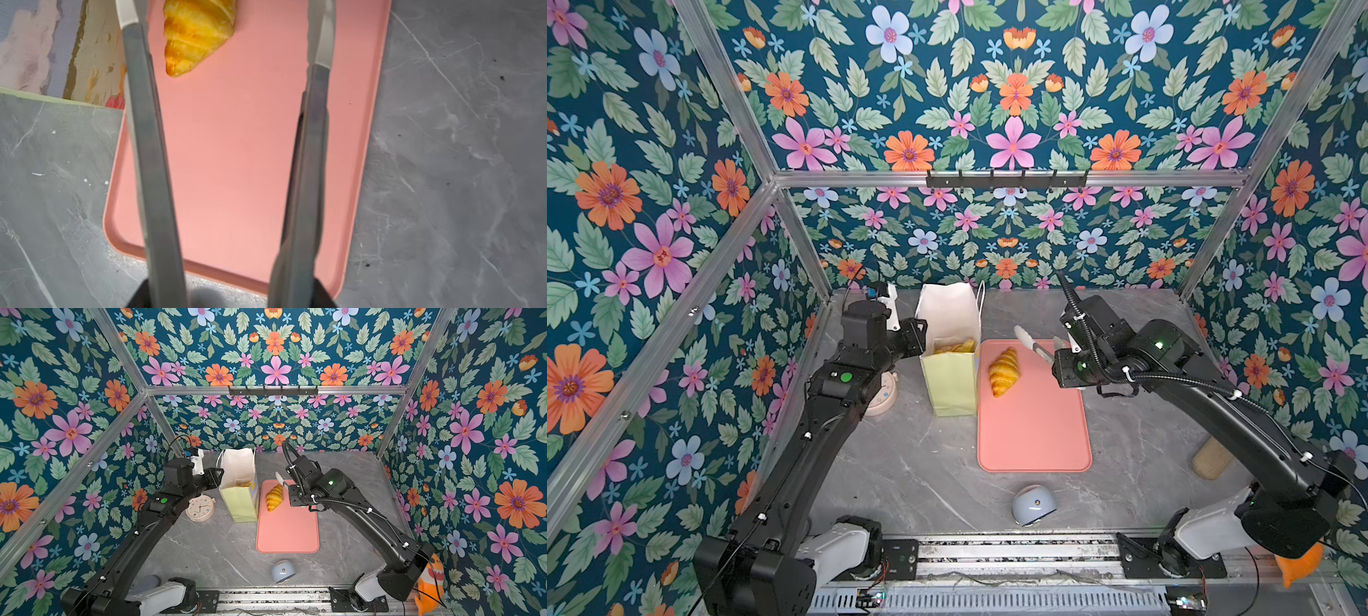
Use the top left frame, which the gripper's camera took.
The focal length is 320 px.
Aiming the tool tip at the croissant seen at (203, 9) without moving forward requires 2.2cm to the left and 2.3cm up.
Compared with the jaws, the pink tray seen at (245, 154) is off to the right.
Looking down the gripper's axis, the fingertips are behind the croissant seen at (203, 9) by 27.8cm.
Looking through the camera, the pink tray seen at (245, 154) is about 36.0cm away.
